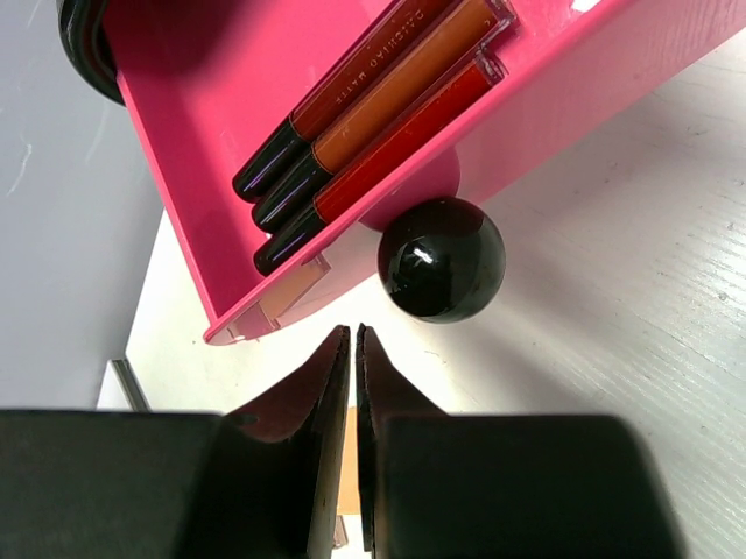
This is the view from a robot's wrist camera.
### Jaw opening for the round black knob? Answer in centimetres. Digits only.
3.1

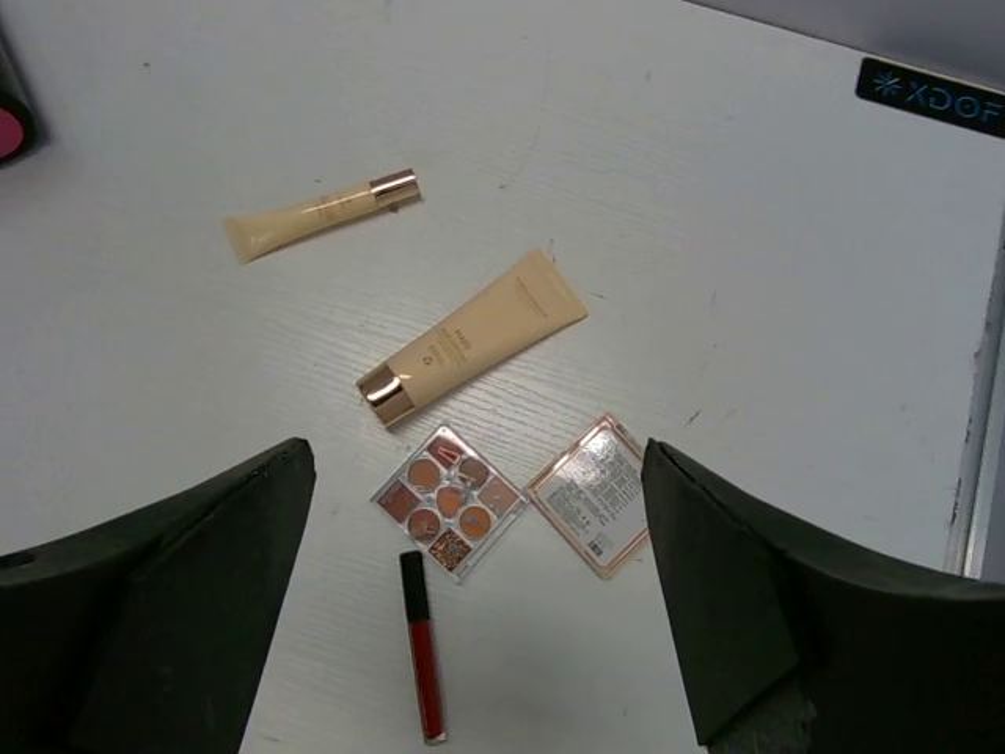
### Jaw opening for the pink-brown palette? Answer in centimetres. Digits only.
7.2

